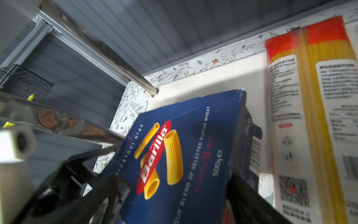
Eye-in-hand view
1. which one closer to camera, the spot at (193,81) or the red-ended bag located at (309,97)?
The red-ended bag located at (309,97) is in front.
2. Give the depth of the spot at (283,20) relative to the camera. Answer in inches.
The spot at (283,20) sits about 12.8 inches away.
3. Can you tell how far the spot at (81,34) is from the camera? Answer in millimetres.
Close to 241 millimetres.
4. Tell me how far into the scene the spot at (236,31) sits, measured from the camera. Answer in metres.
Around 0.383 metres.
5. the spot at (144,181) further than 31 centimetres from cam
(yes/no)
no
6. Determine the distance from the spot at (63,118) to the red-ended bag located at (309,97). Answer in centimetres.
Straight line: 34.6 centimetres.
